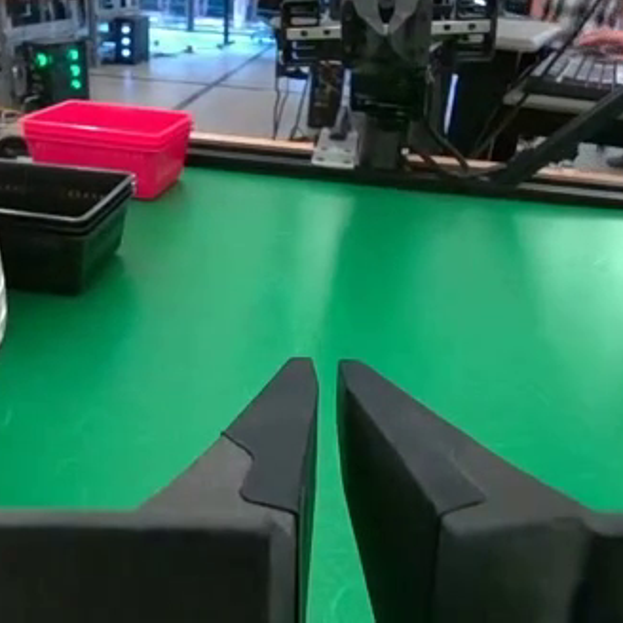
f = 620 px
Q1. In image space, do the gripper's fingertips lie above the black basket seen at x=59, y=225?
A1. no

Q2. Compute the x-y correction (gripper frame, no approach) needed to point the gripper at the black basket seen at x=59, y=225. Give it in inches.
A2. left by 5.8 inches, down by 1.8 inches

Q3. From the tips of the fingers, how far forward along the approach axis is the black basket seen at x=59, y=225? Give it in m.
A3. 0.301 metres

